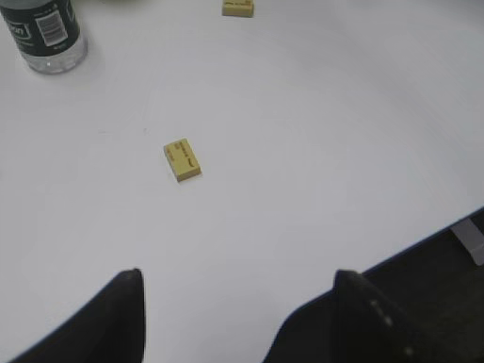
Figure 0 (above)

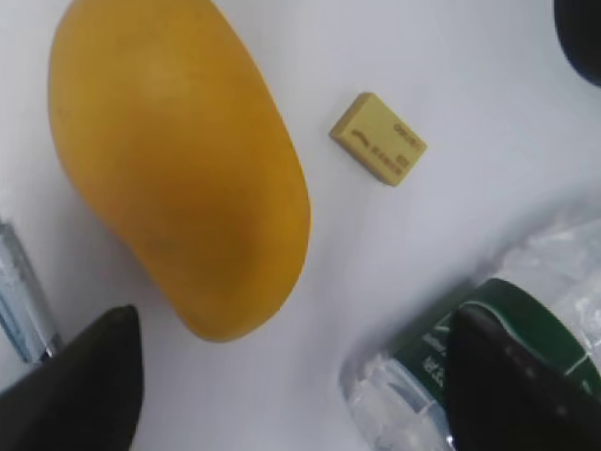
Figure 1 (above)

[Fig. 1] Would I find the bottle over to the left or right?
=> right
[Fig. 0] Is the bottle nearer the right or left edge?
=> left
